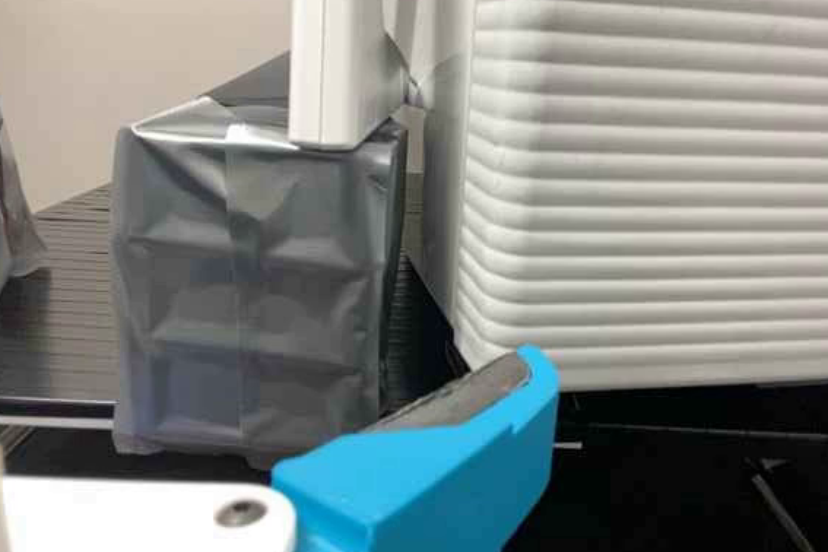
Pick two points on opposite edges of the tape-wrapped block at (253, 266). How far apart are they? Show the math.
True size ≈ 12.5 cm
Endpoints: (242, 452), (264, 101)
Size in pixels = sqrt((264 - 242)^2 + (452 - 101)^2) = 352 px
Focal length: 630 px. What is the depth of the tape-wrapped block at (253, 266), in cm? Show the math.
Depth = focal length * true size / size in pixels = 630 * 12.5 / 352 = 22.4 cm
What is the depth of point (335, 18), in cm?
17.9
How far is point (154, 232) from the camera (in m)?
0.20
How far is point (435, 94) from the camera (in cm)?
25.1
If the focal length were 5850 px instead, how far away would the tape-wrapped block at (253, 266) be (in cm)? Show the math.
Depth = focal length * true size / size in pixels = 5850 * 12.5 / 352 = 207.7 cm
